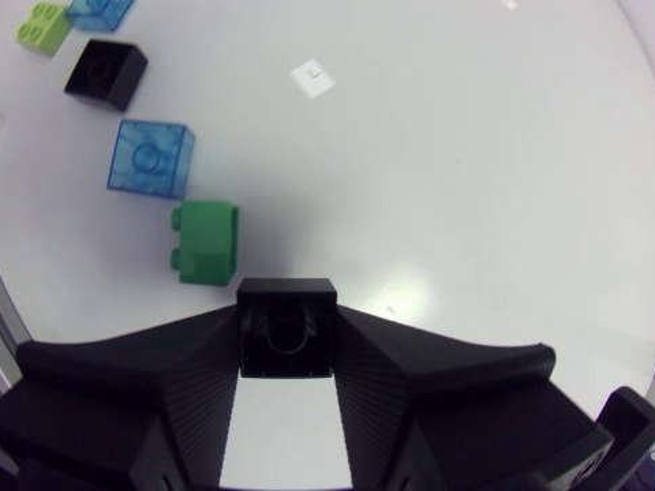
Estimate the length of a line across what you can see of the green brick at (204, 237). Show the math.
Real size ≈ 3.0 cm
Edges: (203, 282), (205, 201)
Size in pixels = √((205 − 203)² + (282 − 201)²) = 81 px
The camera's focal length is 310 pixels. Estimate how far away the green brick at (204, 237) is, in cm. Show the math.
Distance = focal length × real size ÷ size in pixels = 310 × 3.0 ÷ 81 = 11.5 cm
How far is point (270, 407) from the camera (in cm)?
14.7
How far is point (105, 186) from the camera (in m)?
0.14
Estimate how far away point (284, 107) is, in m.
0.14
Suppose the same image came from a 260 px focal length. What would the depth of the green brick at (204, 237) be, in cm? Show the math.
Distance = focal length × real size ÷ size in pixels = 260 × 3.0 ÷ 81 = 9.6 cm
